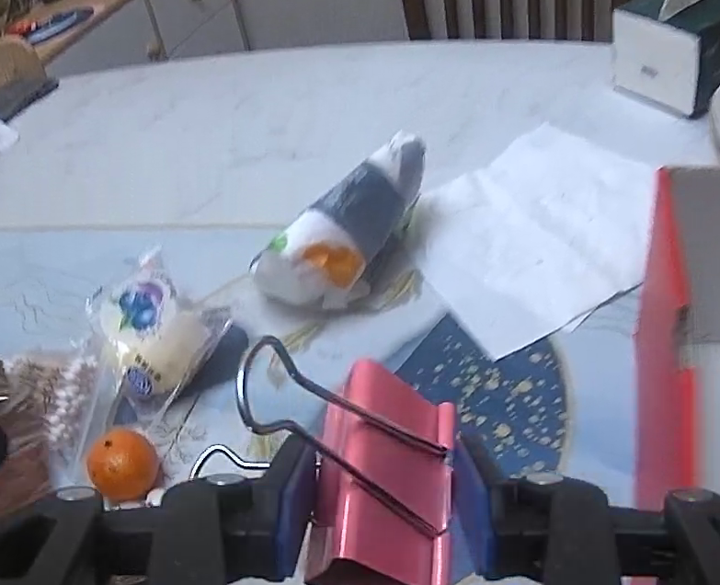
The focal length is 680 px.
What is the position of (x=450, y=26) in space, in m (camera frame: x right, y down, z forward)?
(0.174, -0.522, 1.266)

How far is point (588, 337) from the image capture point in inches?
13.92

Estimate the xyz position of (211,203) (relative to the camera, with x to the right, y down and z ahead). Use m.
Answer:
(-0.115, -0.068, 0.519)

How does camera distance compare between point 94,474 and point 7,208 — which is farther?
point 7,208

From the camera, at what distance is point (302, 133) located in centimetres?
57.1

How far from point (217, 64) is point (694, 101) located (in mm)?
503

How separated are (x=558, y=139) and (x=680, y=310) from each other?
306 millimetres

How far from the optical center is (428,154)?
0.51m

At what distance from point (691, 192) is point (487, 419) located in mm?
145

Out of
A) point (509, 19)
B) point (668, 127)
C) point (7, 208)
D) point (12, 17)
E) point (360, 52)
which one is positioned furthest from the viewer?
point (509, 19)

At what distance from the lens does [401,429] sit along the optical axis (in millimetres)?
139

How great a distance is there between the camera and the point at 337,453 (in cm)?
13.3

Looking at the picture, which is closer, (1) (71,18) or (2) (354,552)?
(2) (354,552)

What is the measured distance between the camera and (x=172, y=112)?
26.03 inches

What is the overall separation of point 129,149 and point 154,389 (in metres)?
0.34

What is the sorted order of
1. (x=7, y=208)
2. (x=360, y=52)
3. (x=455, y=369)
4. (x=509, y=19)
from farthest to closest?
(x=509, y=19), (x=360, y=52), (x=7, y=208), (x=455, y=369)

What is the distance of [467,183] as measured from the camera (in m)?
0.46

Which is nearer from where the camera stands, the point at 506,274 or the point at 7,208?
the point at 506,274

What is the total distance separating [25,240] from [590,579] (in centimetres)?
56.9

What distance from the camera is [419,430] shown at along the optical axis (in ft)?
0.48

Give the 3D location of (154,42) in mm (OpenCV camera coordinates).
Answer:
(-356, -427, 1086)

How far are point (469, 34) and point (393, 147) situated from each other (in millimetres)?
1002

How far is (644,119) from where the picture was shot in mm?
501
